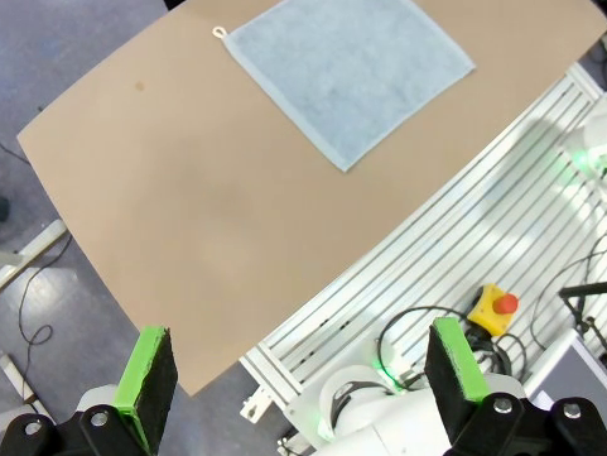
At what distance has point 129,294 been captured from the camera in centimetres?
73.4

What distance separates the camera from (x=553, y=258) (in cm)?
89.5

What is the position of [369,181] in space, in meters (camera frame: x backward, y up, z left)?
(-0.768, 0.079, -0.111)

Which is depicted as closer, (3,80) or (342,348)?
(342,348)

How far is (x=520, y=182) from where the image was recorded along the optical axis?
91.5 centimetres

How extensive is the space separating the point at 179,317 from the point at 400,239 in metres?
0.45

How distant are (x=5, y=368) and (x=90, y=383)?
0.39 m

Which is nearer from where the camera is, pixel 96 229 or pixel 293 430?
pixel 96 229

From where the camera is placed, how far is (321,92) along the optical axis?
790 mm

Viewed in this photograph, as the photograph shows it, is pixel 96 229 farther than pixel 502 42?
No

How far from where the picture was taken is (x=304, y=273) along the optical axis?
74.3cm

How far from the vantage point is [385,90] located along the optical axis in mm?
793

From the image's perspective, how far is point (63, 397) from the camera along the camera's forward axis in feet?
5.07

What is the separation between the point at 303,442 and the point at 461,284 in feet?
2.89

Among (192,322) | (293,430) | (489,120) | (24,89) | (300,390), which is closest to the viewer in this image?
(192,322)

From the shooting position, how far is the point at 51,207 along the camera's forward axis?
5.468 ft

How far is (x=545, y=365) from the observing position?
0.80 m

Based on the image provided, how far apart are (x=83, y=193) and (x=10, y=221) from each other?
4.020 feet

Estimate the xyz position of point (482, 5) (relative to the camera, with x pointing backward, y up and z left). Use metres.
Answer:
(-0.830, 0.460, -0.377)

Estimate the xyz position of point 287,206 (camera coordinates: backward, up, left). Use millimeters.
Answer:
(-759, 35, 27)

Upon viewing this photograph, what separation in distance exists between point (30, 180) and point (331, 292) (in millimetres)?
1474

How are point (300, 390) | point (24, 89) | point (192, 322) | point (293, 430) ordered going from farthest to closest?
1. point (24, 89)
2. point (293, 430)
3. point (300, 390)
4. point (192, 322)

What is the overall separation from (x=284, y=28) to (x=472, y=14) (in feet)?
1.27
